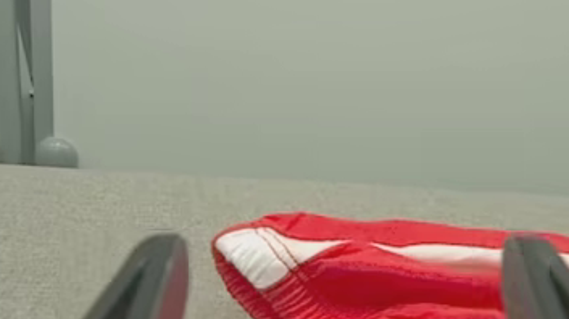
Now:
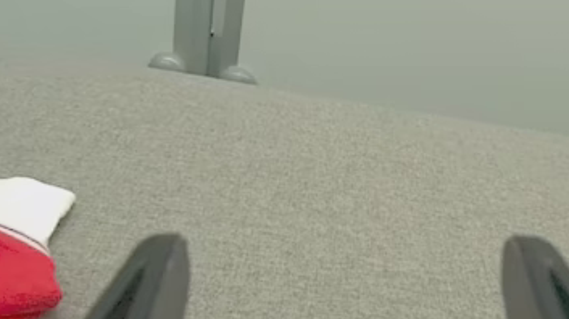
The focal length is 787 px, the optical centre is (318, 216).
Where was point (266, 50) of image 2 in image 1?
[89, 115]
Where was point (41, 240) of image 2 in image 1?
out of view
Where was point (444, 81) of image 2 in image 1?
[270, 132]
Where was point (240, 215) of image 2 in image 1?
out of view
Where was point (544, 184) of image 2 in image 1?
hidden
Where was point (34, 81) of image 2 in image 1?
out of view
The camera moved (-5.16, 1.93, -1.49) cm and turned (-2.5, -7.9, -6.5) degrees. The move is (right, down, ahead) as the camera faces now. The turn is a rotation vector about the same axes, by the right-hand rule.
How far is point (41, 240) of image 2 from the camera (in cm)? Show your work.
Same point in image 1: out of view, so can't triangulate
Depth by eye ≈ 27.6 cm
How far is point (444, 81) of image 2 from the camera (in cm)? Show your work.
Same point in image 1: (270, 132)
Lens distortion: small
With the camera's turn undone = (270, 132) rotated by (2.5, 7.9, 6.5) degrees = (390, 98)
Disparity in x = 390 - 444 = -54 px
Pixels from centre = 390 - 318 = 72 px
Depth = (focal length * move right - pixels from centre * move ahead) / disparity = (787 * (-5.16) - 72 * (-1.49)) / (-54) = (-4060.92 - (-107.28)) / (-54) = -3953.64 / (-54) = 73.2 cm
